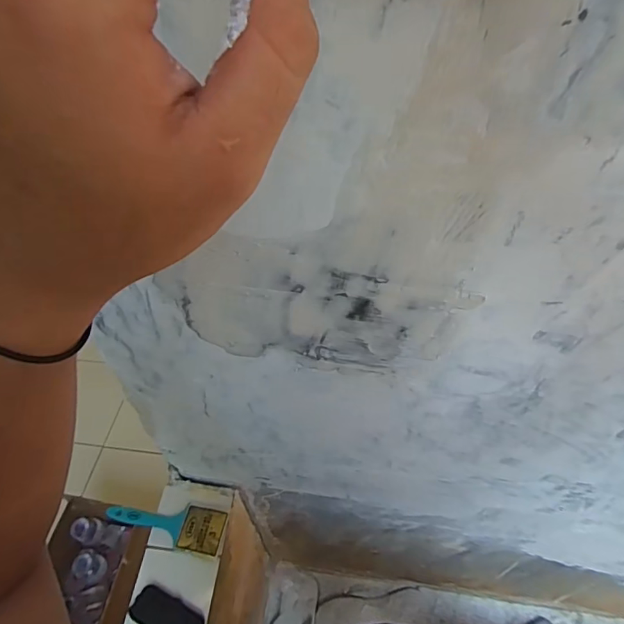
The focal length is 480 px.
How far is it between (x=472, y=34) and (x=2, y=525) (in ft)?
1.017

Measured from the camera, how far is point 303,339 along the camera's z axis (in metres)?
0.472

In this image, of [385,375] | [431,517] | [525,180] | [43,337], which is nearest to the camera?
[43,337]

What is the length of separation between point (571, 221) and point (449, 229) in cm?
8.1

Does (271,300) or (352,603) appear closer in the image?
(271,300)

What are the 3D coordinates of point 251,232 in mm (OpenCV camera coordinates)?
(-48, -62, 374)

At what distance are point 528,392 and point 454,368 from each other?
0.292 feet

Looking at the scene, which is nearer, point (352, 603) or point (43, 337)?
point (43, 337)

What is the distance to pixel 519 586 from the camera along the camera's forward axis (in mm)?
1067

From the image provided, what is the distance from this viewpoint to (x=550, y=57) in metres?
0.251

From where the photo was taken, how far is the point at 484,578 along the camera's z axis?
3.597ft

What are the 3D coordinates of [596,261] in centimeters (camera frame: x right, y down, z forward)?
(20.9, -3.7, 34.9)

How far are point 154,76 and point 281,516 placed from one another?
0.927m

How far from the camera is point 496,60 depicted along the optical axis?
25.5 centimetres

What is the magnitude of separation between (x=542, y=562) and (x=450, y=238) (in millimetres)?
864

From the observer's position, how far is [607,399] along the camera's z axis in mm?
488

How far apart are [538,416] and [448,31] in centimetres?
42.6

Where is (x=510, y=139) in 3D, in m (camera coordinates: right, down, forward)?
(0.120, -0.104, 0.287)

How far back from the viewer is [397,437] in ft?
2.008

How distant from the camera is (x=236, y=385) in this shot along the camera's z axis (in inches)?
22.21

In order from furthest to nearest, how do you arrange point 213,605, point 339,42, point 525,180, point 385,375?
point 213,605
point 385,375
point 525,180
point 339,42

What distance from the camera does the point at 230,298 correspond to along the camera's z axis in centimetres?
43.8

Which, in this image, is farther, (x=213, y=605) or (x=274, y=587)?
(x=274, y=587)
